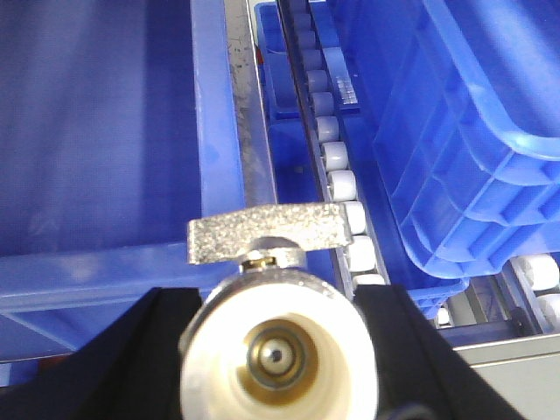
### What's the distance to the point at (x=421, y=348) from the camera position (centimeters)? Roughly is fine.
8 cm.

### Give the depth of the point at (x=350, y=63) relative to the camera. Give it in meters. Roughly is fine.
0.51 m.

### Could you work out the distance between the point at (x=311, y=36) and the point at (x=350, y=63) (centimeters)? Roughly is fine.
6 cm.

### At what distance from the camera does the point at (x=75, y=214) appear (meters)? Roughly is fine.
0.37 m.

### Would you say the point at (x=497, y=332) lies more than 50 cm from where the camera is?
No.

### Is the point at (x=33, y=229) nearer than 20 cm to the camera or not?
No.

